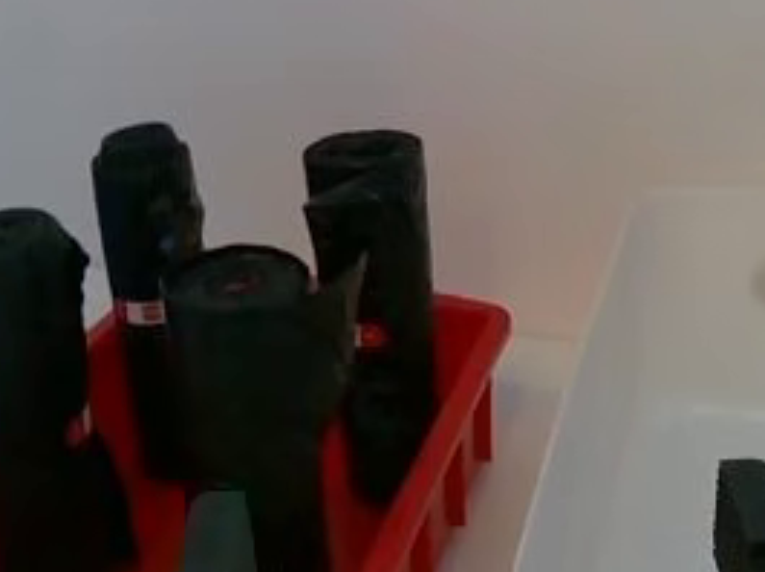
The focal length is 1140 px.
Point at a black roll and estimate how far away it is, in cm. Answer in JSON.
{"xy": [368, 192], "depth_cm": 42.6}
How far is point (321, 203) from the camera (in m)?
0.425
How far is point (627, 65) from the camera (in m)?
0.554
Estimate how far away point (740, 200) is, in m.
0.514
